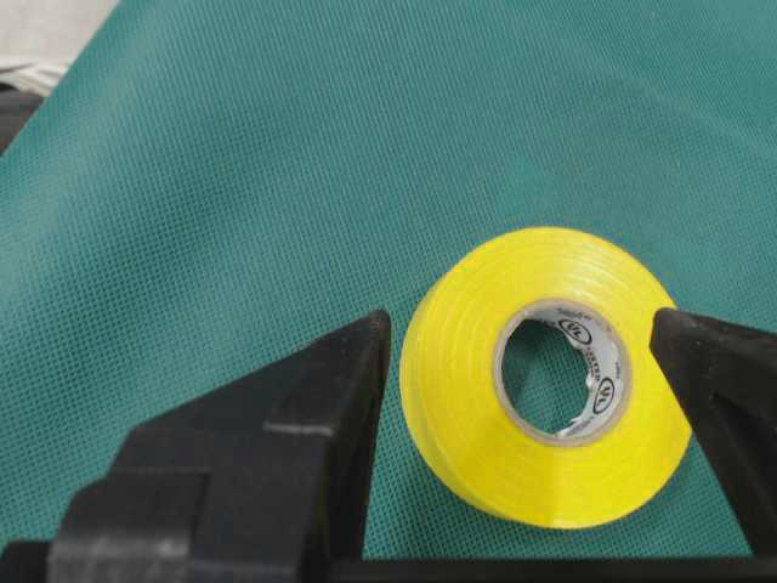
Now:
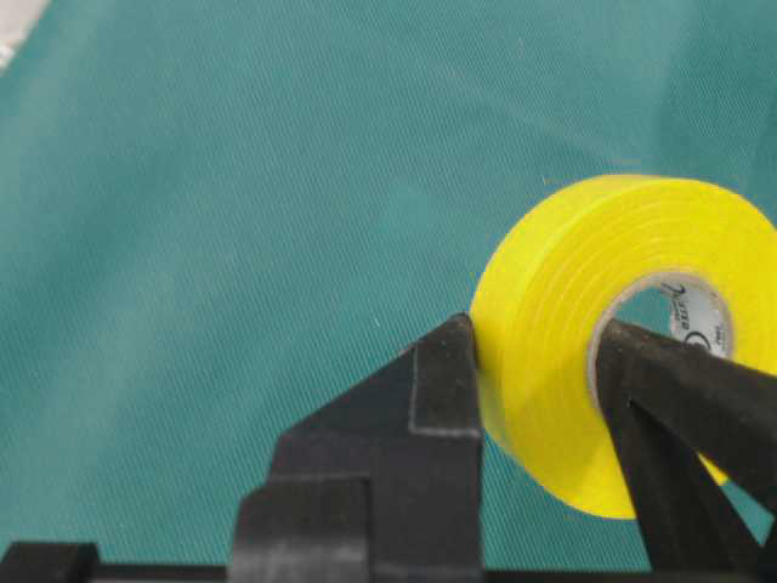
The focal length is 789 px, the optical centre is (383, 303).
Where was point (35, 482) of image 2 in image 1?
hidden
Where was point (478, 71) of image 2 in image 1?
[610, 43]
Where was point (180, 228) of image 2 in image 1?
[285, 194]
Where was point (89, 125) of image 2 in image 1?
[195, 79]
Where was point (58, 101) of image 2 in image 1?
[165, 52]
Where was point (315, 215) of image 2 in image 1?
[429, 188]
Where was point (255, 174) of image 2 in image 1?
[367, 140]
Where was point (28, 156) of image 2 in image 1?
[130, 108]
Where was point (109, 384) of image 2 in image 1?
[202, 356]
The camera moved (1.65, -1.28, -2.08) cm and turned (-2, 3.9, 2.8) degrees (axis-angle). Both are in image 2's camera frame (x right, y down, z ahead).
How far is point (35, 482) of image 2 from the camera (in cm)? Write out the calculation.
Same point in image 1: hidden, so can't triangulate
Depth by eye ≈ 20.6 cm
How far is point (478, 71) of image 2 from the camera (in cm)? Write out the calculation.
Same point in image 1: (610, 43)
Lens distortion: small
With the camera's turn undone = (610, 43) rotated by (2, -3.9, -2.8) degrees = (542, 7)
Parallax in x = 542 − 478 = 64 px
Pixels from centre = 542 − 383 = 159 px
Depth = (focal length × move right − pixels from centre × move ahead) / parallax = (789 × 1.65 − 159 × (-2.08)) / 64 = (1301.85 − (-330.72)) / 64 = 1632.57 / 64 = 25.5 cm
